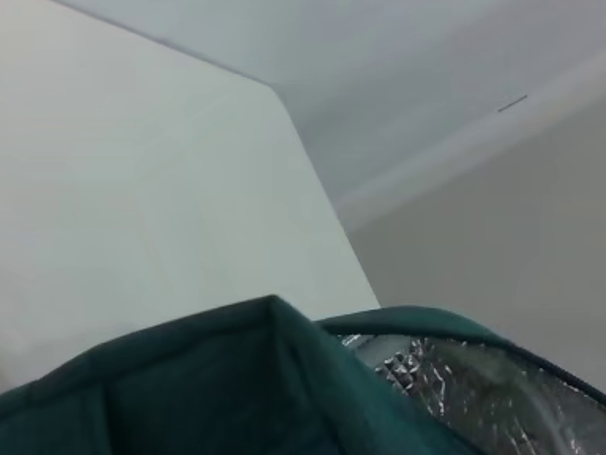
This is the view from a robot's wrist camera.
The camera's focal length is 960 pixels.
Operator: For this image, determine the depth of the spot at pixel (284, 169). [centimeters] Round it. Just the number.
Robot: 76
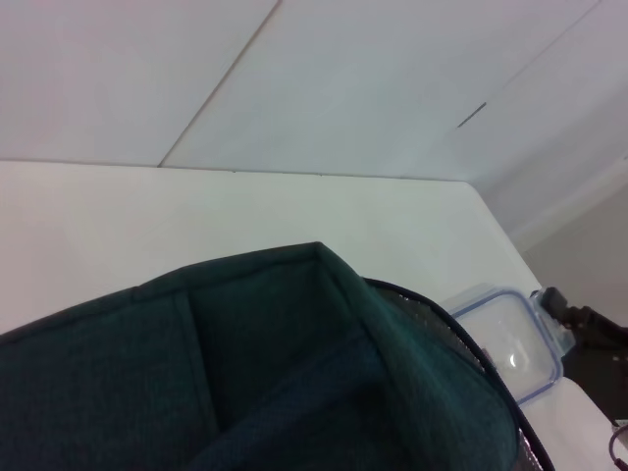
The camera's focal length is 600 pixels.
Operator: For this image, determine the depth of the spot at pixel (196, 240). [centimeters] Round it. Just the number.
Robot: 48
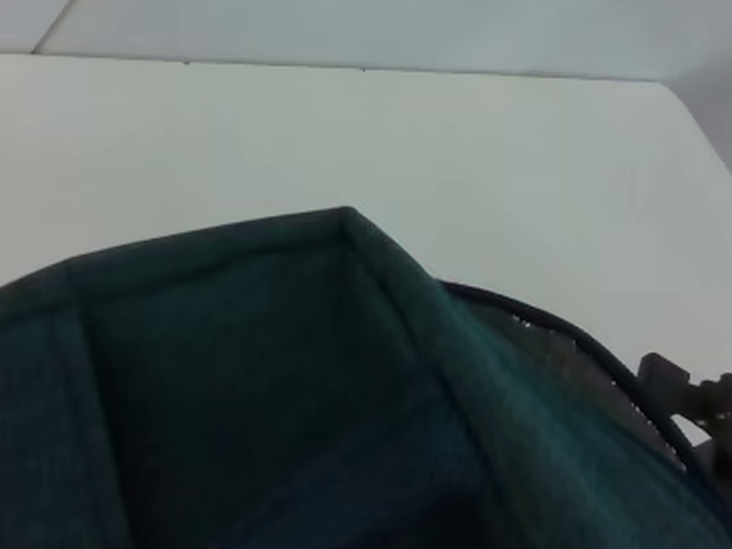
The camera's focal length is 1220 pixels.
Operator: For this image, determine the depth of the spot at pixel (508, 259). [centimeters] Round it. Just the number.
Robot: 65
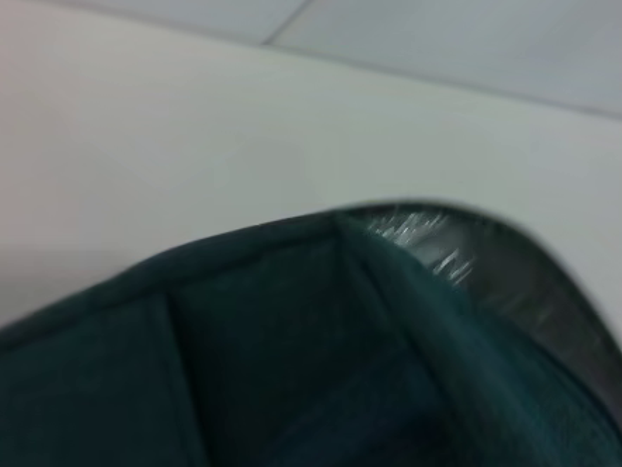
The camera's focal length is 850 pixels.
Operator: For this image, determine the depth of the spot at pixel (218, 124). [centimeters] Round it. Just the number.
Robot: 46
